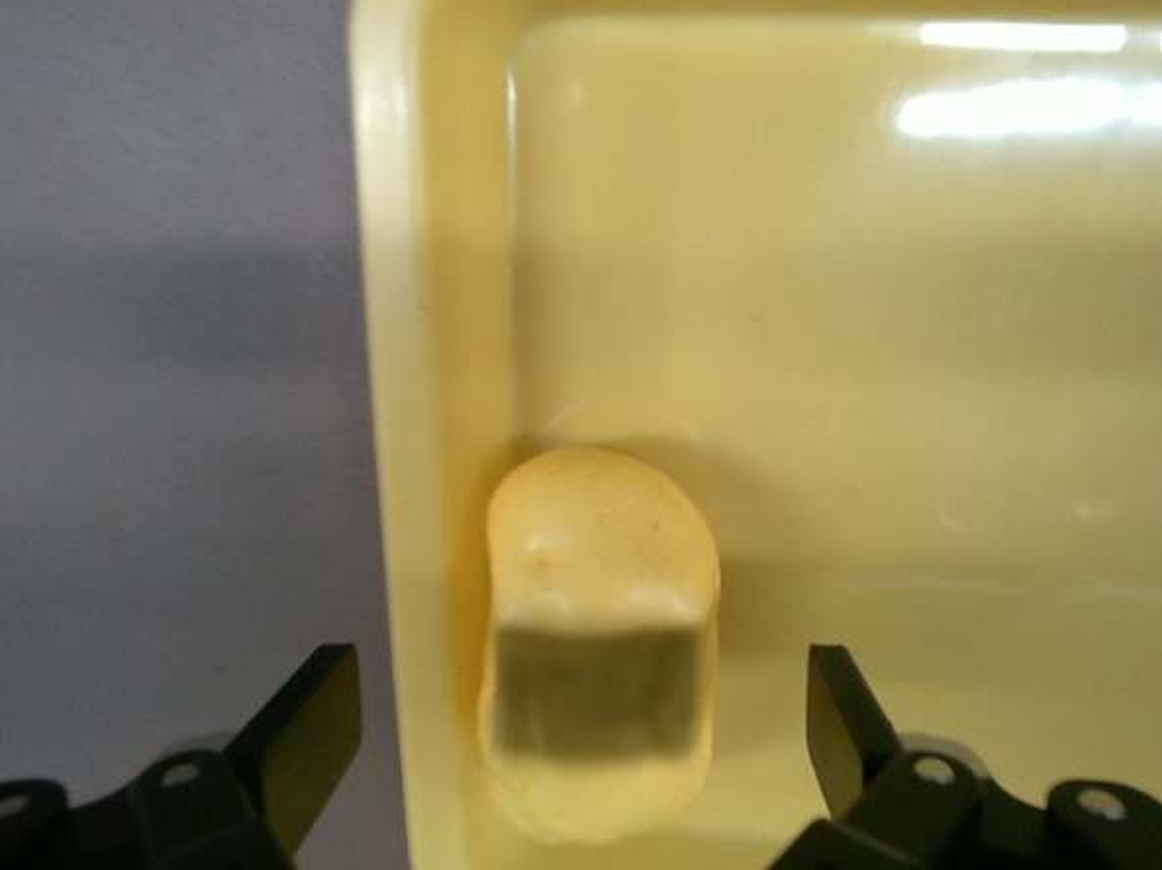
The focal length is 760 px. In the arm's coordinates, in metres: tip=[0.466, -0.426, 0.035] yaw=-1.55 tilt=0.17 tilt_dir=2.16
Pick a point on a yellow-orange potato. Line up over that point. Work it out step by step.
Yellow-orange potato: pixel (596, 606)
Going straight down, the gripper lands at: (591, 678)
Error right in the image ≈ 0.002 m
Error up in the image ≈ 0.019 m
Image right, in the arm's axes = (cos(yaw), sin(yaw)) = (cos(-1.55), sin(-1.55)) = (0.021, -1.000)
Image up, in the arm's axes = (-sin(yaw), cos(yaw)) = (1.000, 0.021)
Move = error right × image right + error up × image up = 0.002 × (0.021, -1.000) + 0.019 × (1.000, 0.021) = (0.019, -0.002) m
New position = tip + move = (0.466, -0.426) + (0.019, -0.002) = (0.485, -0.428) m
Distance to move = √(0.019² + (-0.002)²) = 0.019 m
Lined up before the move (within 0.02 m)? 0.019 < 0.02, so yes
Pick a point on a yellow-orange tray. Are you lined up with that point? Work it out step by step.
Yellow-orange tray: pixel (902, 361)
Going straight down, the gripper lands at: (591, 678)
Error right in the image ≈ 0.071 m
Error up in the image ≈ 0.068 m
Image right, in the arm's axes = (cos(yaw), sin(yaw)) = (cos(-1.55), sin(-1.55)) = (0.021, -1.000)
Image up, in the arm's axes = (-sin(yaw), cos(yaw)) = (1.000, 0.021)
Move = error right × image right + error up × image up = 0.071 × (0.021, -1.000) + 0.068 × (1.000, 0.021) = (0.069, -0.070) m
New position = tip + move = (0.466, -0.426) + (0.069, -0.070) = (0.535, -0.496) m
Distance to move = √(0.069² + (-0.070)²) = 0.098 m
Lined up (within 0.02 m)? 0.098 ≥ 0.02, so no
